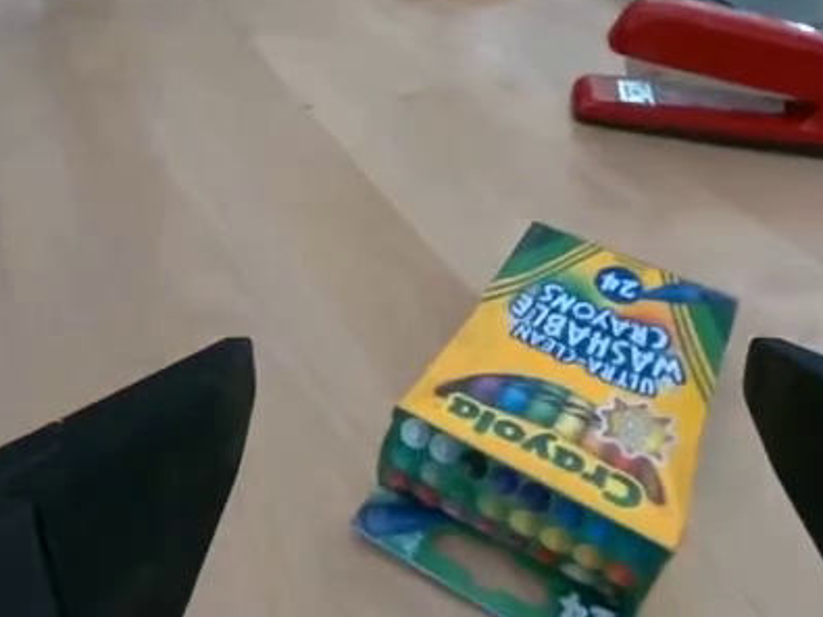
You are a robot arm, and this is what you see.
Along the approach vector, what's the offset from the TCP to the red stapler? That'd be 240 millimeters.
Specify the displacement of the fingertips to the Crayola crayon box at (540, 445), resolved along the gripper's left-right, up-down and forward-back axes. 15 millimeters to the right, 47 millimeters down and 40 millimeters forward to get there.
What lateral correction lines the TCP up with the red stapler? 137 millimeters to the right or so.
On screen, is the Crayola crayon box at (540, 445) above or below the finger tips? In the picture, the Crayola crayon box at (540, 445) is below the finger tips.
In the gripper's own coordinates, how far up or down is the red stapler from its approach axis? About 16 millimeters up.
